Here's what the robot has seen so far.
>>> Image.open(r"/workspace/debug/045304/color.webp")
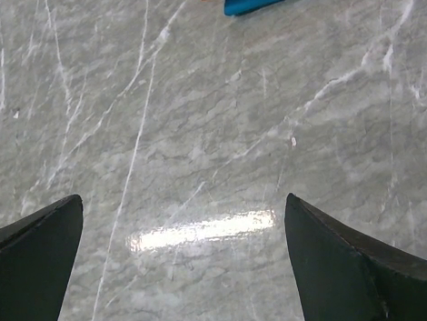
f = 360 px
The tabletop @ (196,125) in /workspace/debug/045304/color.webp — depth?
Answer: Estimated at 33.0 cm.
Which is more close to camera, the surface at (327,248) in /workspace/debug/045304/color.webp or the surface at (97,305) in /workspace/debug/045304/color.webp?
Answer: The surface at (327,248) in /workspace/debug/045304/color.webp is closer.
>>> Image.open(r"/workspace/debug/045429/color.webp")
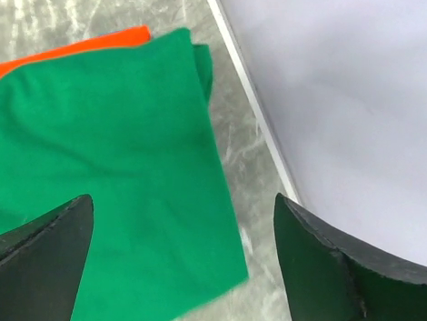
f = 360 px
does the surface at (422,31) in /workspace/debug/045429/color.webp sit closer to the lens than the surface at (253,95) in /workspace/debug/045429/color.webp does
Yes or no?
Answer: yes
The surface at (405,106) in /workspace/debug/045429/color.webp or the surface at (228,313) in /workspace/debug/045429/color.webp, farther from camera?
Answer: The more distant is the surface at (228,313) in /workspace/debug/045429/color.webp.
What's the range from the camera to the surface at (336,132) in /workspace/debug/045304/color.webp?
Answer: It's about 27.6 cm away.
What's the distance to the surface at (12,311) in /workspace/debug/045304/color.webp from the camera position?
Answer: I'd estimate 9.0 cm.
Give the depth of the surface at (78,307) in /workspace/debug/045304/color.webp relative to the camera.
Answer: Approximately 34.1 cm.
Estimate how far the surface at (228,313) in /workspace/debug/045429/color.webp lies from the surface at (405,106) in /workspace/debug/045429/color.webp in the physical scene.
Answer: It comes to 23.7 cm.
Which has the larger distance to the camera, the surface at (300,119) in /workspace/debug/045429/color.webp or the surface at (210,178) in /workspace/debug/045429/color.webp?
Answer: The surface at (300,119) in /workspace/debug/045429/color.webp is further.
